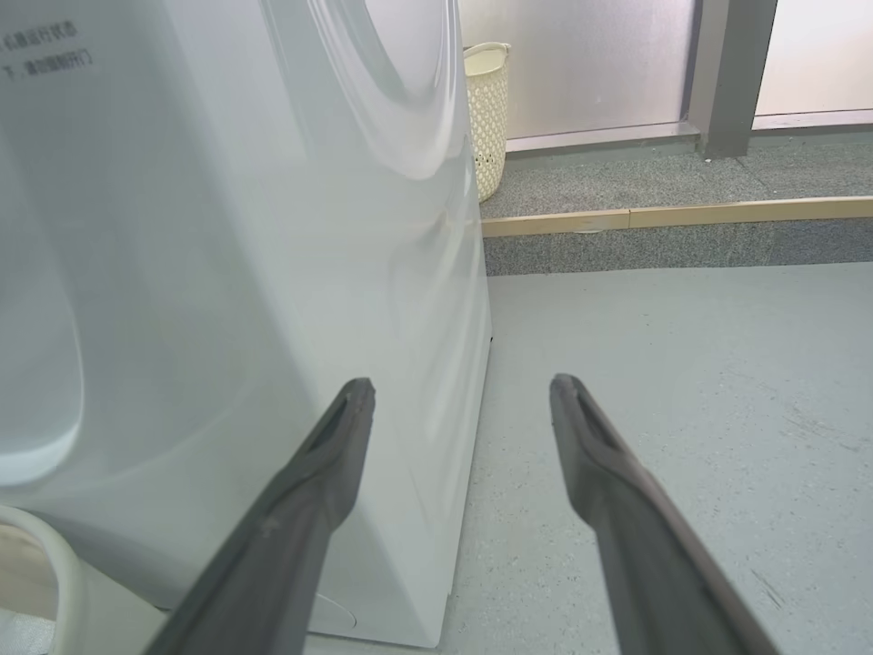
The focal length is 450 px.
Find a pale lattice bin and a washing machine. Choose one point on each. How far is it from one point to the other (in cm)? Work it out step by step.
Pale lattice bin: pixel (486, 57), depth ≈ 73.4 cm
Washing machine: pixel (183, 248), depth ≈ 14.4 cm
Offset across the image ≈ 43.7 cm
Depth offset = 73.4 - 14.4 = 59.0 cm
Distance = sqrt(offset across the image^2 + depth offset^2) = sqrt(43.7^2 + 59.0^2) = 73.4 cm
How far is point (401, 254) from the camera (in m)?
0.285
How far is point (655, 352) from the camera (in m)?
0.658
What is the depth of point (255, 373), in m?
0.176
